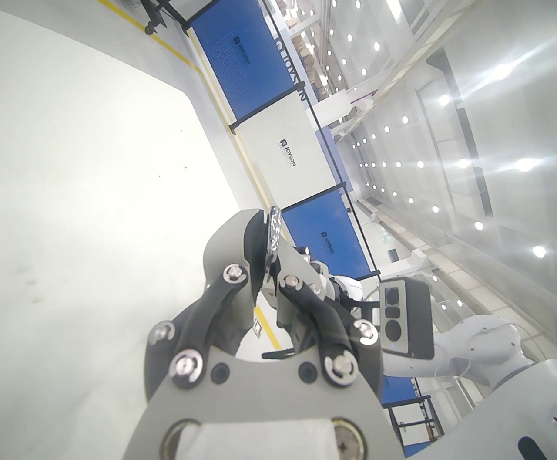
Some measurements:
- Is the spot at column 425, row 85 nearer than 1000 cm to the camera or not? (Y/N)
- Y
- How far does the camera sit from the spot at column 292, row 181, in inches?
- 118.9 in
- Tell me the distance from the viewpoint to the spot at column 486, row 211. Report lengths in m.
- 4.500 m
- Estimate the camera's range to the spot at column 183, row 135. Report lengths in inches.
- 20.3 in
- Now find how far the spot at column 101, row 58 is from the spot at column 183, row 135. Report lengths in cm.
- 20.7 cm
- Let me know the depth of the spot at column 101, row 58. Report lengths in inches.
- 13.5 in
